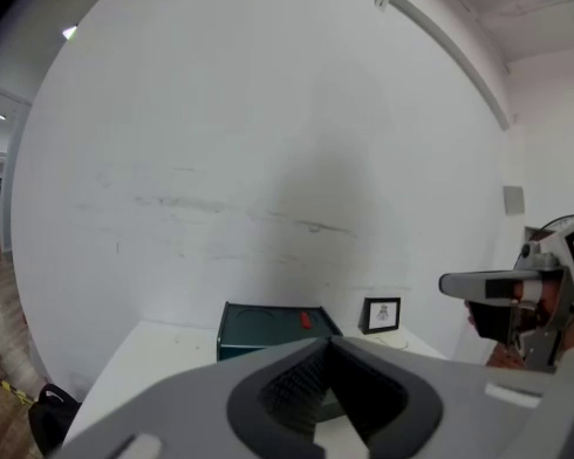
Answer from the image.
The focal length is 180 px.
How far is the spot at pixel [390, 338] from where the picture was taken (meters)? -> 0.40 meters
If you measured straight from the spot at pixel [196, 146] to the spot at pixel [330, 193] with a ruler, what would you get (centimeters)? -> 31 centimeters
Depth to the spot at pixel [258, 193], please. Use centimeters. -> 38 centimeters
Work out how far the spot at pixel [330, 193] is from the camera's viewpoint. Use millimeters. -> 410 millimeters
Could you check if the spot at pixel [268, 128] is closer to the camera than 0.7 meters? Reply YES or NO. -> YES
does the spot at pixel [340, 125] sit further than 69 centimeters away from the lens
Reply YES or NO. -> NO
